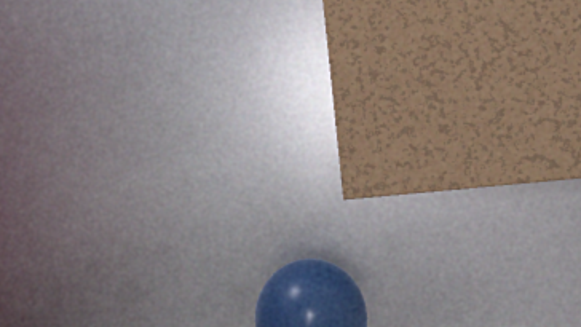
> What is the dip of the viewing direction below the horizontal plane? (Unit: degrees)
83°.
